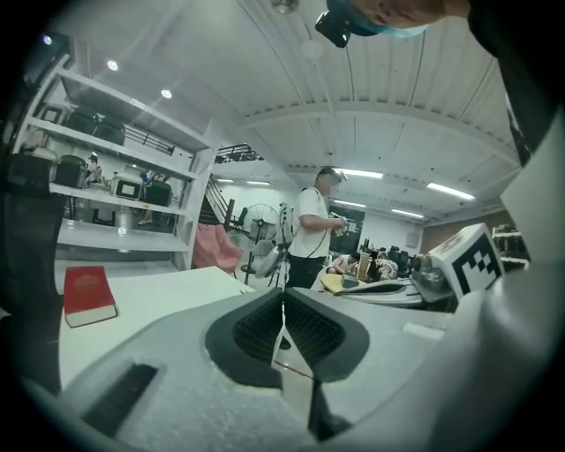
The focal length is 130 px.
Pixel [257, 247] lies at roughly 2164 mm from the camera.
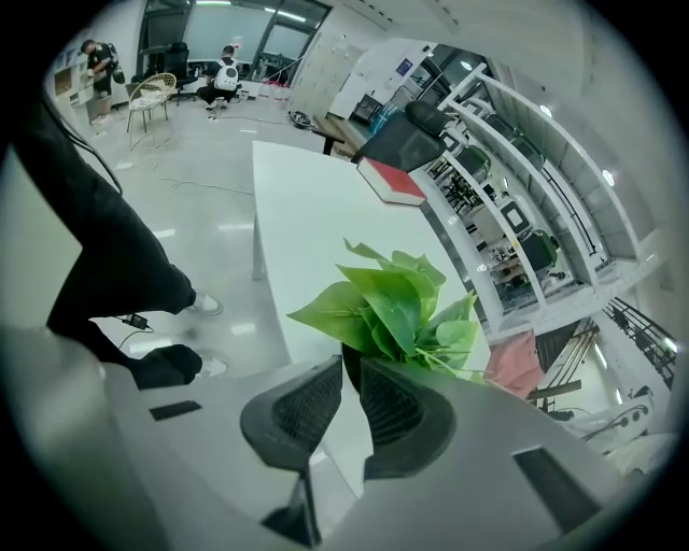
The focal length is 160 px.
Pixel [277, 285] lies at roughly 207 mm from the camera.
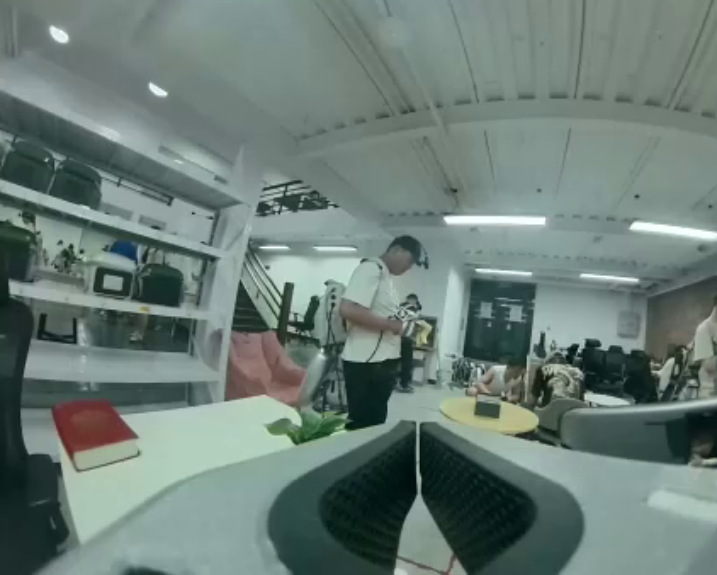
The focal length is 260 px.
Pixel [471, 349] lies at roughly 5027 mm from the camera.
